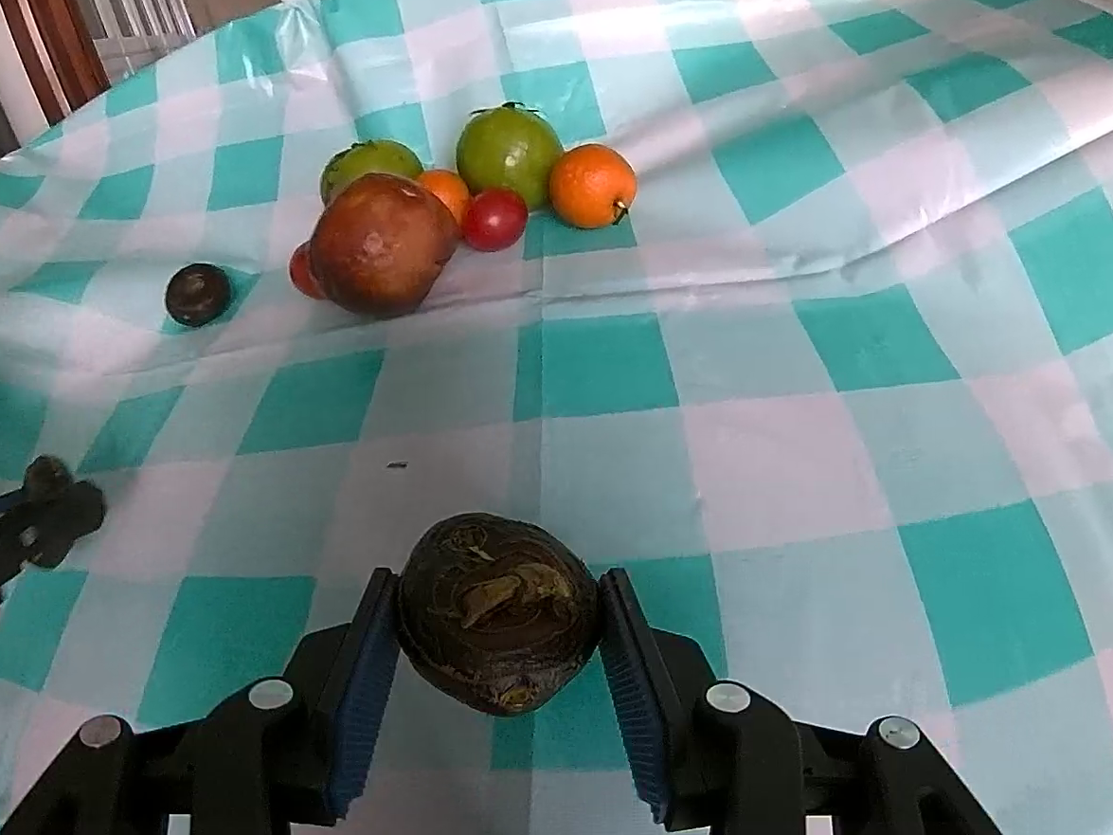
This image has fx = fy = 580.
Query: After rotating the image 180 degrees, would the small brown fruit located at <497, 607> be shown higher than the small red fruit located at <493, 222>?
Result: yes
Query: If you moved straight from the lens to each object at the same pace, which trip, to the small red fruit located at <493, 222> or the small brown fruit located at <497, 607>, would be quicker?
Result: the small brown fruit
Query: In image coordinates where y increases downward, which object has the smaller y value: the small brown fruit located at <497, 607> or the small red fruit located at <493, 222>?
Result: the small red fruit
